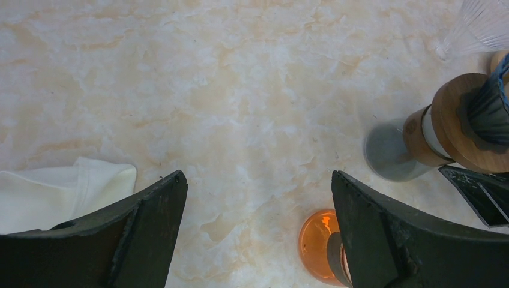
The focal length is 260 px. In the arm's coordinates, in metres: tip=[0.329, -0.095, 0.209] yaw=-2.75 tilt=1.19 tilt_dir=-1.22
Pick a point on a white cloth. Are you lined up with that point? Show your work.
White cloth: pixel (48, 195)
Going straight down, the gripper lands at: (242, 206)
Offset right in the picture ≈ -0.197 m
Offset up in the picture ≈ 0.003 m
Picture right, in the arm's axes = (cos(yaw), sin(yaw)) = (cos(-2.75), sin(-2.75)) = (-0.924, -0.382)
Picture up, in the arm's axes = (-sin(yaw), cos(yaw)) = (0.382, -0.924)
Move = offset right × picture right + offset up × picture up = -0.197 × (-0.924, -0.382) + 0.003 × (0.382, -0.924) = (0.183, 0.072) m
Target = tip + move = (0.329, -0.095) + (0.183, 0.072) = (0.512, -0.023) m
Distance to move = √(0.183² + 0.072²) = 0.197 m
Lined up (within 0.02 m)? 0.197 ≥ 0.02, so no
